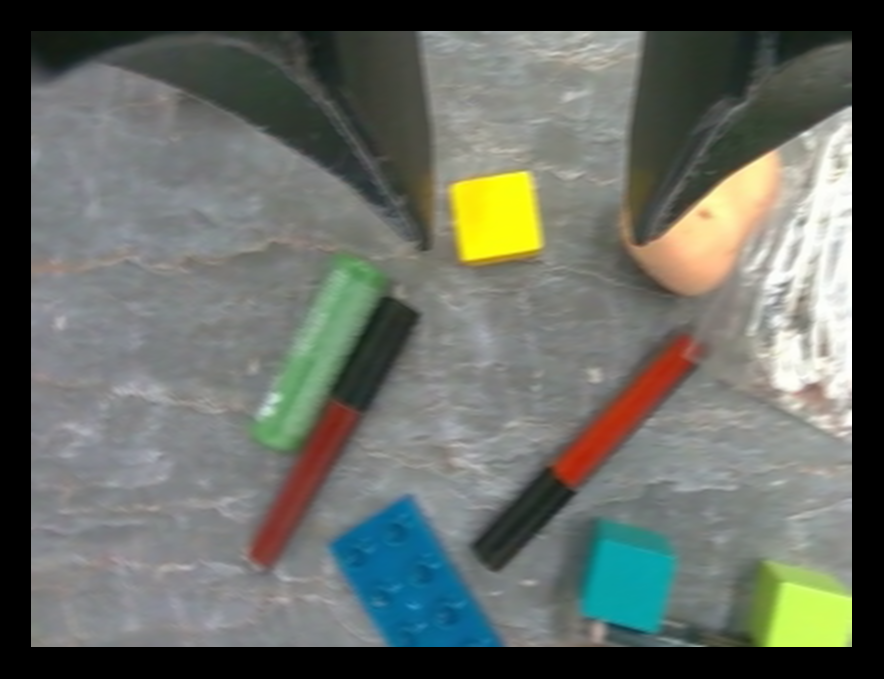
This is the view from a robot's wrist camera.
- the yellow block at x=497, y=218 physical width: 2.6 centimetres
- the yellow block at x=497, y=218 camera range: 24.9 centimetres
